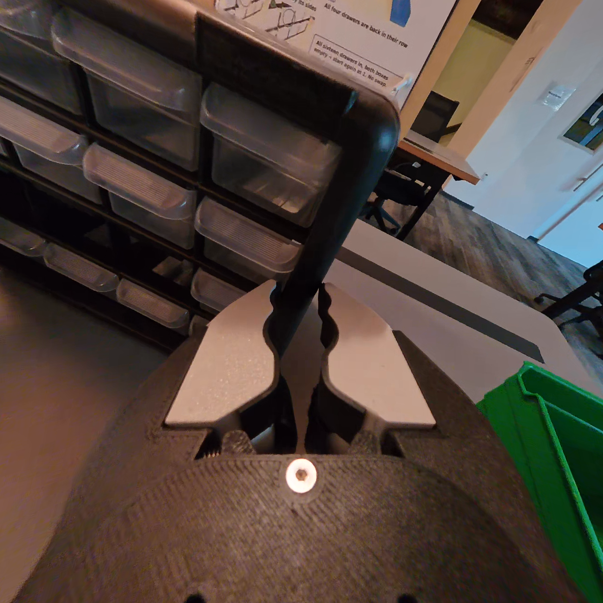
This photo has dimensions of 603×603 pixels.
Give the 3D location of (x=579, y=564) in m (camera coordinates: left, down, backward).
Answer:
(-0.140, 0.133, -0.128)

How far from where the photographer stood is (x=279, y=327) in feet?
0.484

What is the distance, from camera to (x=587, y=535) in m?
0.130

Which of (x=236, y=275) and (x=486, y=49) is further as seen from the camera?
(x=486, y=49)

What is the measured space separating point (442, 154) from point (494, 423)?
1729 millimetres

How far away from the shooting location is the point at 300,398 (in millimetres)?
235

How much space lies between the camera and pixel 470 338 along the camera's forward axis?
39.7 cm

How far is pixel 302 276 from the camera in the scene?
121mm

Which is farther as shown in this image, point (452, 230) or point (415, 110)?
point (452, 230)

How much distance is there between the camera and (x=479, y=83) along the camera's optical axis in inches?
184.87

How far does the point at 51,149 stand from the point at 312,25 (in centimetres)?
36.0

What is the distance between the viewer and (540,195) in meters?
3.613

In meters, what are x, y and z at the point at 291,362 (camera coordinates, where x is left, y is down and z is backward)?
(0.010, 0.062, -0.259)

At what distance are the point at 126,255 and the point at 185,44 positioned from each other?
5.80 inches

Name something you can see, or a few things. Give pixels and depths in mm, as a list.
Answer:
- green bin (554, 440): 164 mm
- grey table (408, 313): 386 mm
- white printed poster (352, 39): 312 mm

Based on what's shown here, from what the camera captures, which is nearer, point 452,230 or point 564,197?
point 452,230

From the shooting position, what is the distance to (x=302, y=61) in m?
0.074

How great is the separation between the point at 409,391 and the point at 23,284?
312 mm
